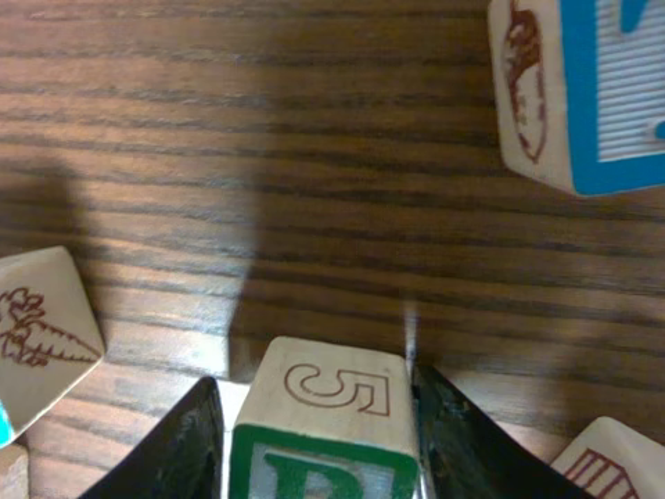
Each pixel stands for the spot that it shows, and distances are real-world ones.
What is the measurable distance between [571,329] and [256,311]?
0.214ft

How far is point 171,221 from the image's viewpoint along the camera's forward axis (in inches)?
3.72

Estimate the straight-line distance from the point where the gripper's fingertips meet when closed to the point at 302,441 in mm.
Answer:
24

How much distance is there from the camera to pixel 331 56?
0.272 ft

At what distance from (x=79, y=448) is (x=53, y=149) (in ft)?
0.254

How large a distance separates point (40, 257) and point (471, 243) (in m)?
0.089

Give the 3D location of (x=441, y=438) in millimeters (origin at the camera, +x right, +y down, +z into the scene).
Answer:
(19, 33, 78)

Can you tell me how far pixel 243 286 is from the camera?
0.319ft

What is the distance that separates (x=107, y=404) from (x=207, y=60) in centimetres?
8.6

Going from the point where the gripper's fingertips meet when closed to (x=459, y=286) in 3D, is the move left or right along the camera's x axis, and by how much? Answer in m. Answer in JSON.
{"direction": "right", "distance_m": 0.032}

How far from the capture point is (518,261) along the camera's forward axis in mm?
90

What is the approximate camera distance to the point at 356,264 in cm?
9.4

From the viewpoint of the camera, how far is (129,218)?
3.75 inches

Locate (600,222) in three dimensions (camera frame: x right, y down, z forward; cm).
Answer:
(5.0, -0.5, 8.7)

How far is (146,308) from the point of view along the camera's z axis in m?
0.101

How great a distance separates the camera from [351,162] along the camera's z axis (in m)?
0.088

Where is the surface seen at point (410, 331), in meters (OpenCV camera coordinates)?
(0.016, 0.017, 0.097)

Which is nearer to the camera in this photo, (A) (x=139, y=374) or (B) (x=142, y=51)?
(B) (x=142, y=51)

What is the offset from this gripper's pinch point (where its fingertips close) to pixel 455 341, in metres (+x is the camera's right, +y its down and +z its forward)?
(0.032, -0.015, 0.001)

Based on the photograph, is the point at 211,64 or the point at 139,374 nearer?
the point at 211,64

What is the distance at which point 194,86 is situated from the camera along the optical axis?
86 millimetres

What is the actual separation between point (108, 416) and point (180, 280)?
4.4 cm
